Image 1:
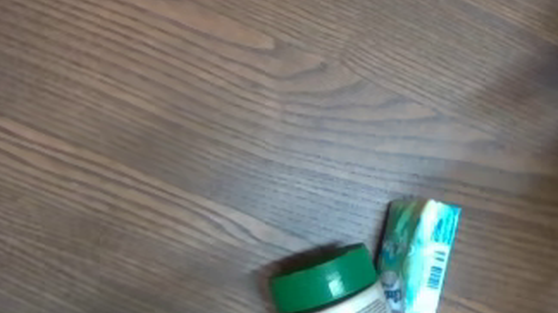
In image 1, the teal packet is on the right.
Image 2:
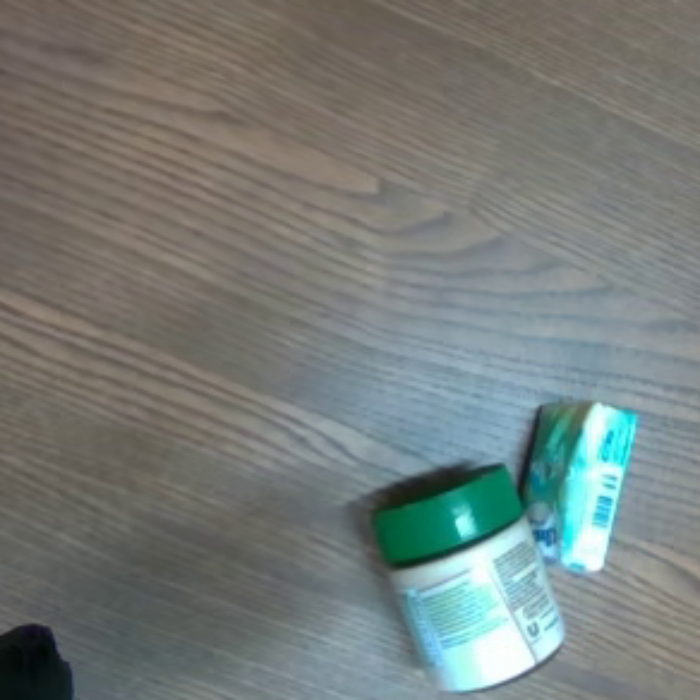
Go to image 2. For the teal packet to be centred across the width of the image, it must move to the left.
